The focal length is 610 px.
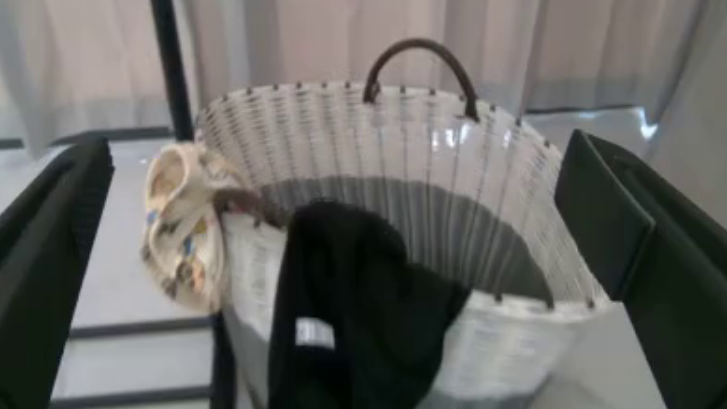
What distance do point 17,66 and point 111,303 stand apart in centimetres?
67.5

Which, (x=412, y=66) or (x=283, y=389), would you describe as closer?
(x=283, y=389)

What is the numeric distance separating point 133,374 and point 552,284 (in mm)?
663

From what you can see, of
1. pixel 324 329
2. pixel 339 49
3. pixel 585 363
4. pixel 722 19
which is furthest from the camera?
pixel 339 49

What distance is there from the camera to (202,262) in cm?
57.2

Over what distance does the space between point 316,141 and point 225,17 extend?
0.615 meters

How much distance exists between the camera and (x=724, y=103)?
1222mm

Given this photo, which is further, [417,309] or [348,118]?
[348,118]

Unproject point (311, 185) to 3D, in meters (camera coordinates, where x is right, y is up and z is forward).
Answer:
(-0.080, 0.028, 0.891)

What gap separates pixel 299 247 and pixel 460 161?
0.360 metres

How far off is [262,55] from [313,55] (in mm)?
135

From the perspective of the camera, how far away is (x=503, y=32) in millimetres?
1505

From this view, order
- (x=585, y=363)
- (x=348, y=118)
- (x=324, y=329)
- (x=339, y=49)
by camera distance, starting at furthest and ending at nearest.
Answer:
1. (x=339, y=49)
2. (x=585, y=363)
3. (x=348, y=118)
4. (x=324, y=329)

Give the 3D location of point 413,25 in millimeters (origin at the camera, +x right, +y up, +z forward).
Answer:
(118, 433, 1453)

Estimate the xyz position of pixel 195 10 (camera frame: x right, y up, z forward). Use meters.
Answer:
(-0.389, 0.449, 1.334)

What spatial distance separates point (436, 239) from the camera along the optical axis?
0.887 meters

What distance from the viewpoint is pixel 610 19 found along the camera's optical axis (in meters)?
1.544

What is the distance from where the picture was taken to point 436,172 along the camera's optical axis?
2.714 ft

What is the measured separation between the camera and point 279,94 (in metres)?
0.814

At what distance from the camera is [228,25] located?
1.309 metres

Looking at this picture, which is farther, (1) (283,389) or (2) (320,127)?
(2) (320,127)

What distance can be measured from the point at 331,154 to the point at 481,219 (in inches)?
8.73

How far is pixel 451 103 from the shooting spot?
2.500 ft
